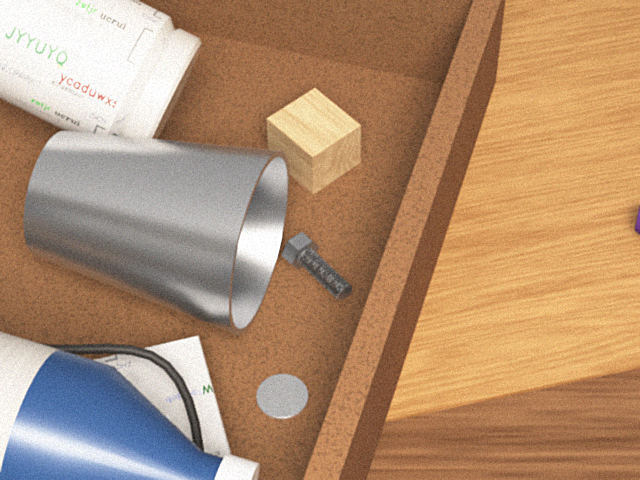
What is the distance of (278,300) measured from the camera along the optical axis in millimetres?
735

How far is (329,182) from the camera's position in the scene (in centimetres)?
78.1

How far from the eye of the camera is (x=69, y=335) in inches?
28.44

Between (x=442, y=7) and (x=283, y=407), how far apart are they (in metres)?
0.234

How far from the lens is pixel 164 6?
84.6 cm

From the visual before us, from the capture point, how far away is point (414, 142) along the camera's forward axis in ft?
2.623

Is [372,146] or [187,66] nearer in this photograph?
[187,66]

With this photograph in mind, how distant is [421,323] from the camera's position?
0.729 meters

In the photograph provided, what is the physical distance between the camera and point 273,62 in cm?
83.9

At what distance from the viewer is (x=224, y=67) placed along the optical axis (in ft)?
2.744

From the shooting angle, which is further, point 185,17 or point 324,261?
point 185,17

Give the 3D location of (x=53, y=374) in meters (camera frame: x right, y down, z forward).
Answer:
(-0.102, 0.051, 0.569)

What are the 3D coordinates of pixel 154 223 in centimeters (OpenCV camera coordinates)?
(-7.4, -0.7, 66.9)

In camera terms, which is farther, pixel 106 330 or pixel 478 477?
pixel 106 330

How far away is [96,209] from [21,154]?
0.443 feet

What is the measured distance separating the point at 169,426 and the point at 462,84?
244 mm

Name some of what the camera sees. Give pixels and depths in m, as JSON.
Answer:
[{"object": "bolt", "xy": [309, 259], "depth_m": 0.736}, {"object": "cup", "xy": [163, 220], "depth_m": 0.668}]

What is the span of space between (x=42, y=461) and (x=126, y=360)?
128mm
